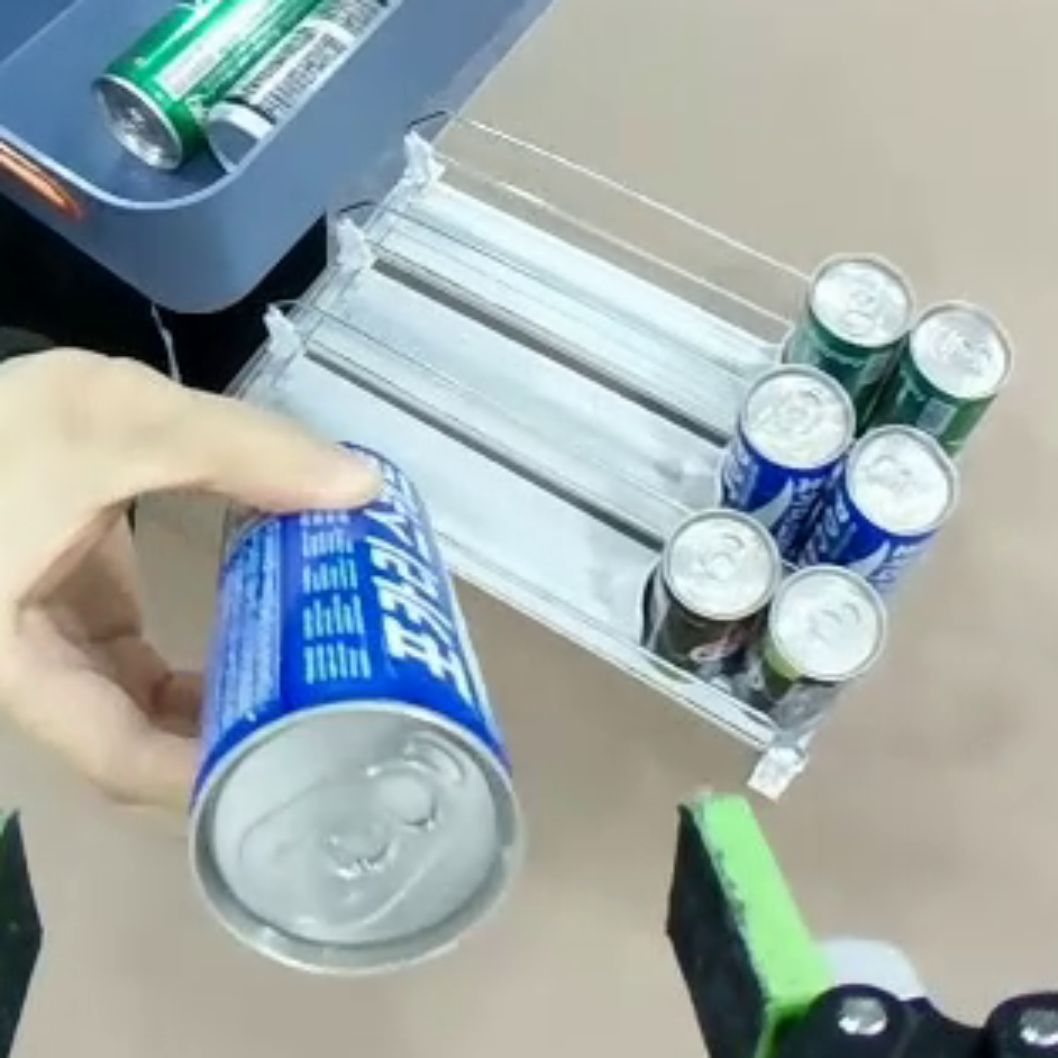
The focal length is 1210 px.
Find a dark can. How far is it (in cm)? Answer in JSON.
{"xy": [722, 567], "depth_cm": 51.3}
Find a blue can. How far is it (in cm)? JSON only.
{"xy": [894, 493], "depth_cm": 49.6}
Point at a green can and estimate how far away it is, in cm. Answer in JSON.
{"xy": [160, 89], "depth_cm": 47.4}
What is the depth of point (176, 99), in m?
0.476
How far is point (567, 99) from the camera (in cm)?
78.0
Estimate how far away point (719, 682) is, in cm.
59.0
